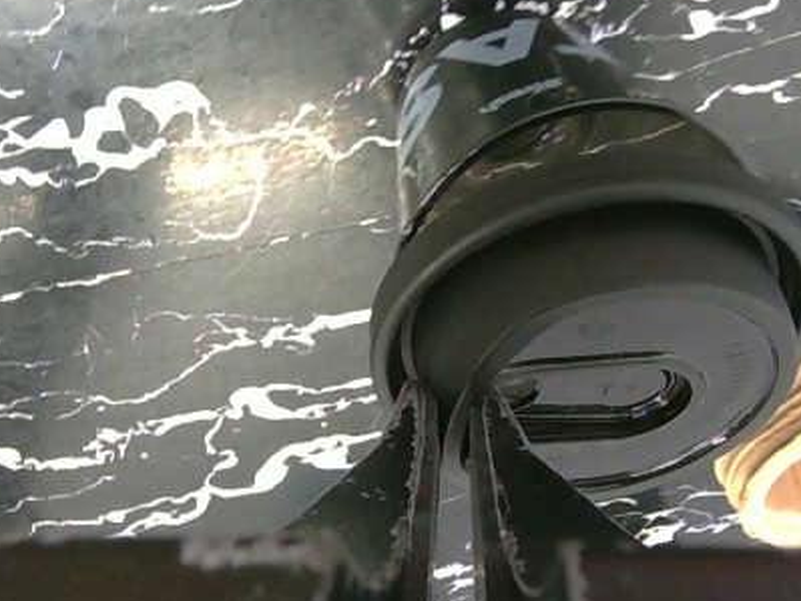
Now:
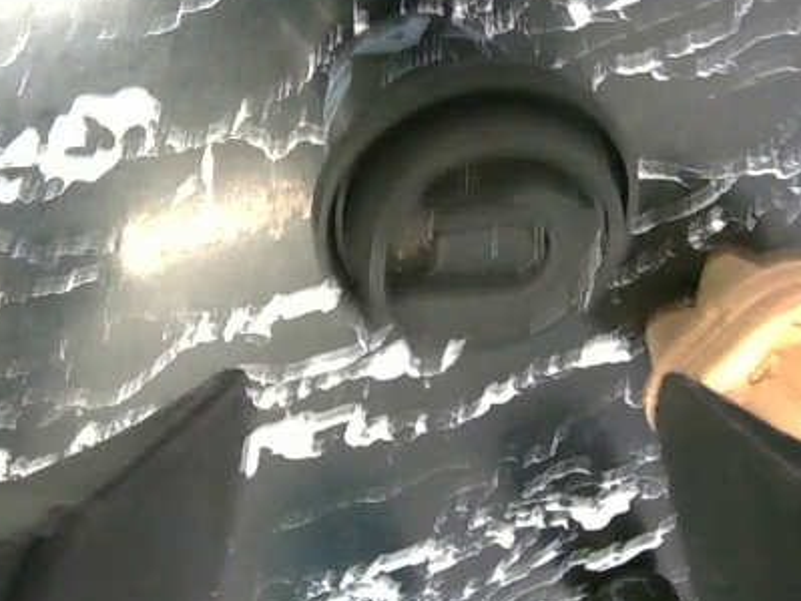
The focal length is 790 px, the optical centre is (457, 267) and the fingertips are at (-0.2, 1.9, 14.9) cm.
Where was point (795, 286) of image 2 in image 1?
out of view
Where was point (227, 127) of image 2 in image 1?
[287, 121]
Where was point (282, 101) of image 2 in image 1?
[351, 95]
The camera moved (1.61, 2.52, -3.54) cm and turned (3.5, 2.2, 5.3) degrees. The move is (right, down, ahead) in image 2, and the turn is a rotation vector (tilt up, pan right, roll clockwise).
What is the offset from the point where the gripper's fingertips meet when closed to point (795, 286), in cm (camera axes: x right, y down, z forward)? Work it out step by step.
Match in image 1: out of view, so can't triangulate
Depth by eye ≈ 32.6 cm
Right of the camera ≈ 14.1 cm
Down from the camera ≈ 0.8 cm
From the fingertips = (right, down, depth) - fingertips = (14.1, 0.8, 32.6) - (-0.2, 1.9, 14.9) = (14.3, -1.1, 17.7) cm
Would the fingertips close on that exact spot? no
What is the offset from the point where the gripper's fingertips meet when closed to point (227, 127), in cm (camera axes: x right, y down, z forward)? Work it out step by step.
Match in image 1: (287, 121)
Lens distortion: small
Corrected for the turn = (287, 121) rotated by (-3.5, -2.2, -5.3) degrees = (246, 187)
Disparity in y = 187 - 127 = 60 px
Pixels from centre = 187 - 267 = -80 px
Depth = (focal length · move down - pixels from centre · move ahead) / disparity = (790 · 2.52 - (-80) · (-3.54)) / 60 = (1990.8 - 283.2) / 60 = 1707.6 / 60 = 28.5 cm
Right of the camera = (x - centre x) · depth / focal length = (227 - 457) · 28.5 / 790 = -8.3 cm
Down from the camera = (y - centre y) · depth / focal length = (127 - 267) · 28.5 / 790 = -5.1 cm
From the fingertips = (right, down, depth) - fingertips = (-8.3, -5.1, 28.5) - (-0.2, 1.9, 14.9) = (-8.1, -7.0, 13.6) cm
Would the fingertips close on that exact spot? no
